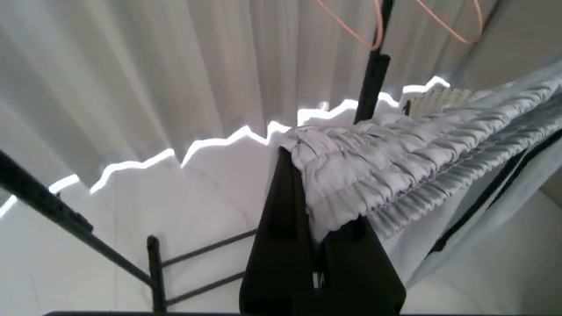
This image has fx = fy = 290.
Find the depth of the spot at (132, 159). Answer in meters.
1.356m

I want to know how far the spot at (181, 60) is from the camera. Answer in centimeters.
109.8cm

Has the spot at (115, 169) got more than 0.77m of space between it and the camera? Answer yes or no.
yes

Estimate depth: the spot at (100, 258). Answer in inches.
42.9in

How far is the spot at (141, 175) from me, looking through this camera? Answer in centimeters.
134.5cm

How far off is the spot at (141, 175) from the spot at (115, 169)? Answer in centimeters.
14.0cm

